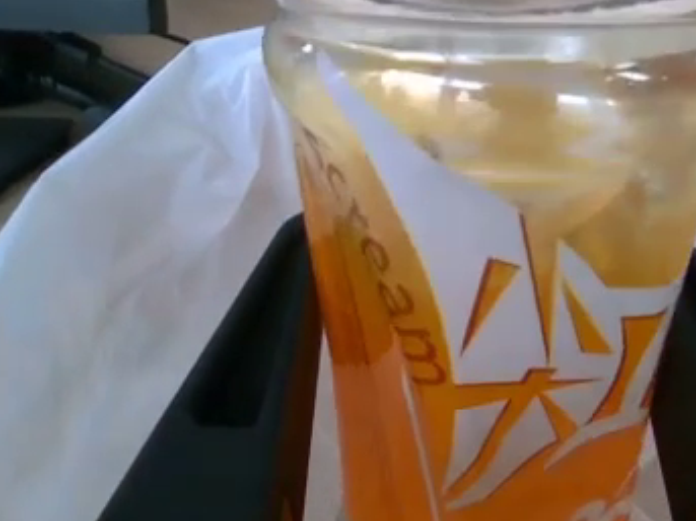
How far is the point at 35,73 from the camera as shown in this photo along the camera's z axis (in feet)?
1.710

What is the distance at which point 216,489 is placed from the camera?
0.242 ft

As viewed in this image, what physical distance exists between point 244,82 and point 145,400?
80 millimetres

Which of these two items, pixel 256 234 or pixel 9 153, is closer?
pixel 256 234

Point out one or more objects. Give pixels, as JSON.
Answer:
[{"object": "bottle", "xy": [490, 296]}]

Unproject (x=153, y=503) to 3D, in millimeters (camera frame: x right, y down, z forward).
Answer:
(-20, 26, 73)

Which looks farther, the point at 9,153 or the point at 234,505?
the point at 9,153

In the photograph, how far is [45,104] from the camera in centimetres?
52.1

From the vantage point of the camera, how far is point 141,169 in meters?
0.154

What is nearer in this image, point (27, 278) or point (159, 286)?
point (27, 278)

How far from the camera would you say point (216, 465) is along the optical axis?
7.7cm

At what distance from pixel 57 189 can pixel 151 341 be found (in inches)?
1.73

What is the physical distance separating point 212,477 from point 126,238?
0.091m

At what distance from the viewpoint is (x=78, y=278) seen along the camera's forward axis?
146 mm

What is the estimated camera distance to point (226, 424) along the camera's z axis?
3.46 inches

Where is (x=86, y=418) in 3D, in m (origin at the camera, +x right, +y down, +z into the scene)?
(-0.055, 0.034, 0.149)

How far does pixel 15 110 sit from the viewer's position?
0.526 m

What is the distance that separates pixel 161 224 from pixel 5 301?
0.039m
